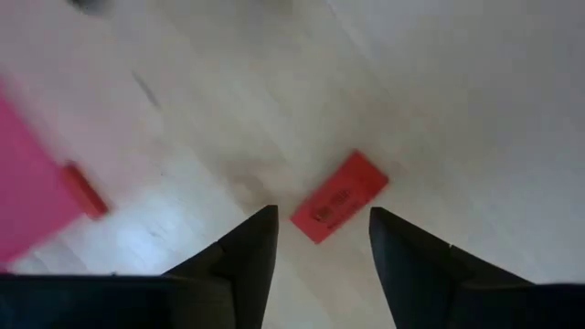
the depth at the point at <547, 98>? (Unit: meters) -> ~0.102 meters
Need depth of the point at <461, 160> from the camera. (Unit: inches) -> ~4.8 inches
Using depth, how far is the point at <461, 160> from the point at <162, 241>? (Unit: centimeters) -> ~22.5 centimeters
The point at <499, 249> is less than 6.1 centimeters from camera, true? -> no
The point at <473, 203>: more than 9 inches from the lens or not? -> no
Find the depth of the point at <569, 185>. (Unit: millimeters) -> ~111 millimeters
